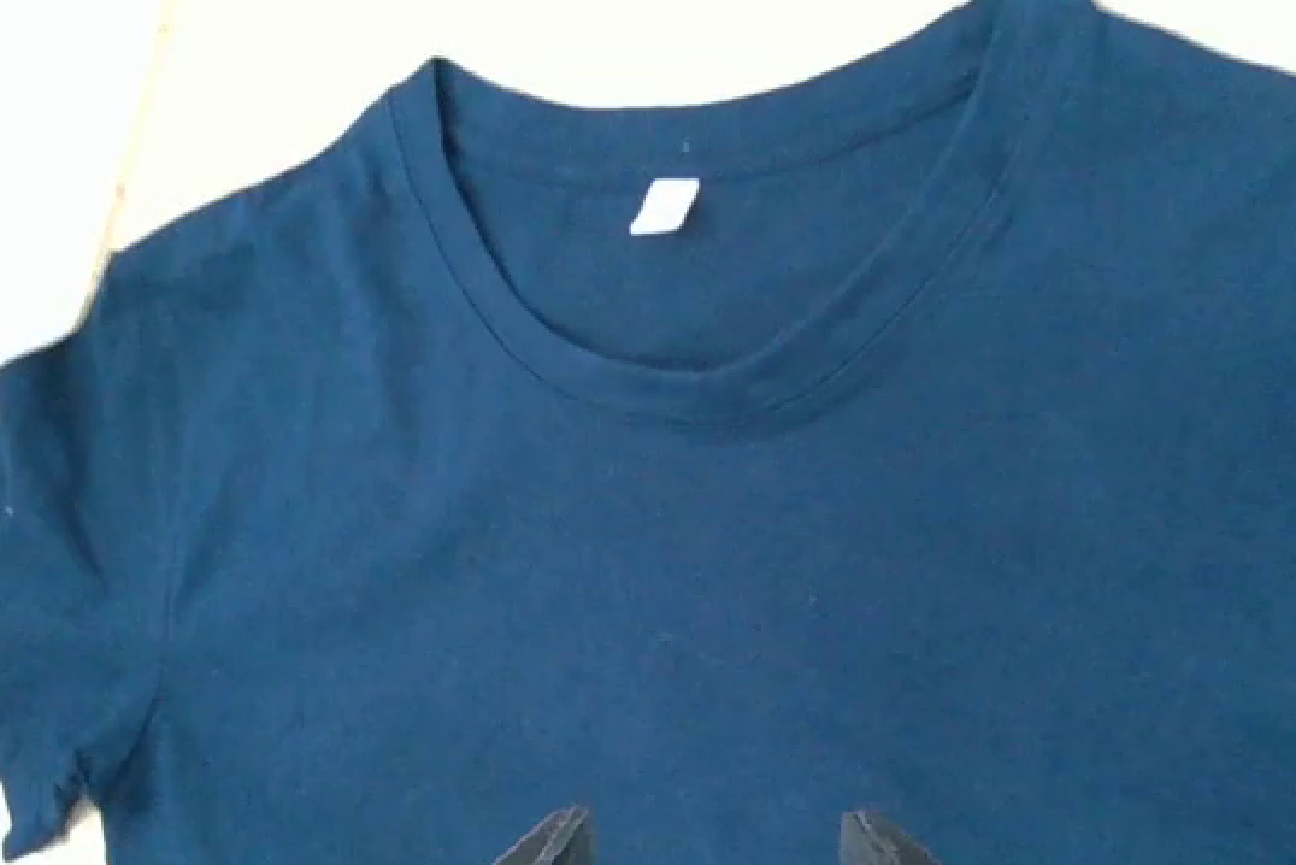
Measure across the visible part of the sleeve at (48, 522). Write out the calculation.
Physical size ≈ 18.4 cm
Edge pixels: (34, 351), (72, 808)
Size in the image = √((72 − 34)² + (808 − 351)²) = 459 px
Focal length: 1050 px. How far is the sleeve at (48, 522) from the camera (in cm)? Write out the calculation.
Depth = focal length × physical size / size in the image = 1050 × 18.4 / 459 = 42.1 cm
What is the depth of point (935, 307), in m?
0.26
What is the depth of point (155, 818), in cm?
39.2
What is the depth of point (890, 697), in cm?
26.5
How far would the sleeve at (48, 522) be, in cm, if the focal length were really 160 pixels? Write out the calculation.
Depth = focal length × physical size / size in the image = 160 × 18.4 / 459 = 6.4 cm
